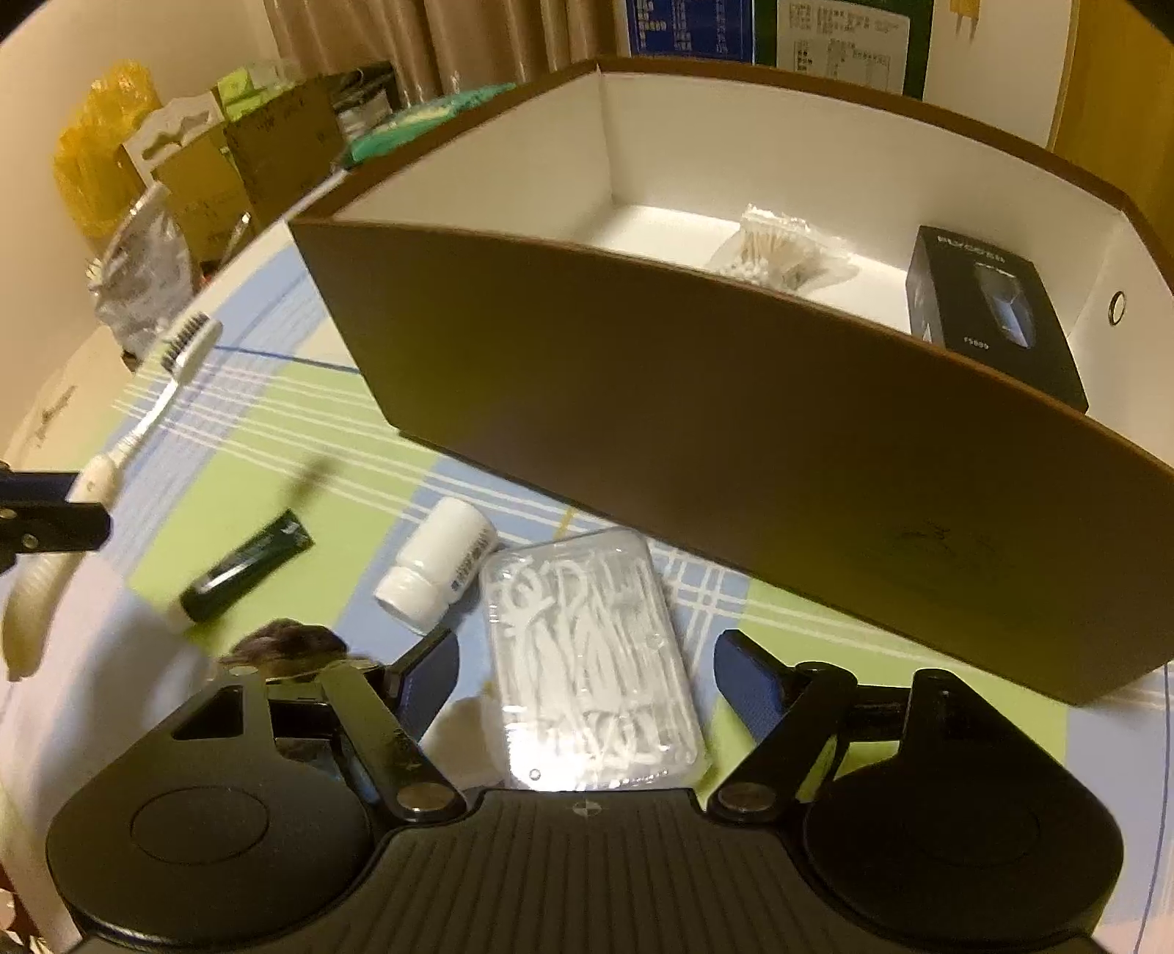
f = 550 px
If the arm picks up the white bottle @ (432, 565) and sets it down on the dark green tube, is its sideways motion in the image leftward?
yes
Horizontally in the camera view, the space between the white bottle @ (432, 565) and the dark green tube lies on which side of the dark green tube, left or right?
right
